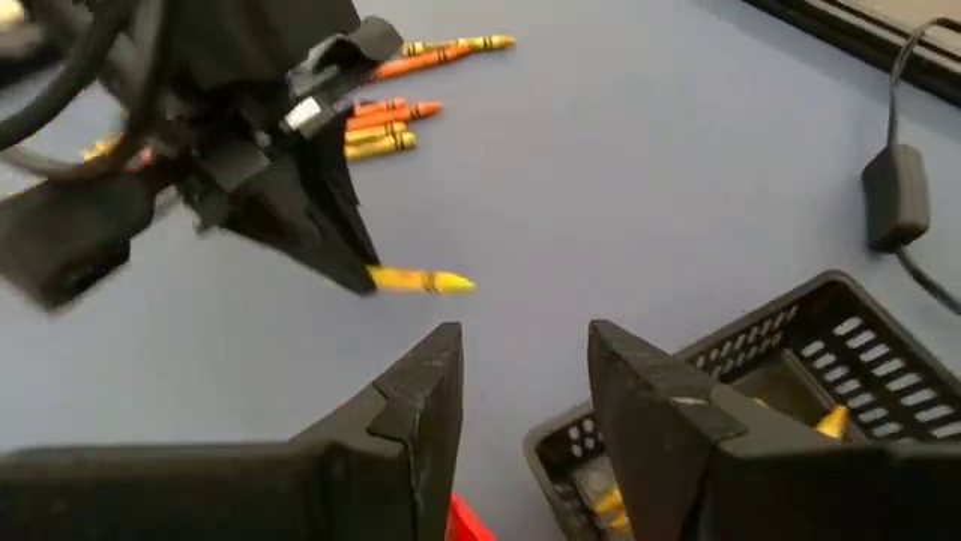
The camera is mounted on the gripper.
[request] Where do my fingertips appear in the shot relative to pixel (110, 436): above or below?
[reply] Above
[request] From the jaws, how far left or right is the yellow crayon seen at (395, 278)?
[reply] Left: 5.0 centimeters
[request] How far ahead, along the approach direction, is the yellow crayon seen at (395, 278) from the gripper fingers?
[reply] 12.5 centimeters
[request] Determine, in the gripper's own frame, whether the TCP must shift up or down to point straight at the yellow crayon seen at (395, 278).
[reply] Down
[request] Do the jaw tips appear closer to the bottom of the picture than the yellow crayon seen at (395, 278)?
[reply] Yes
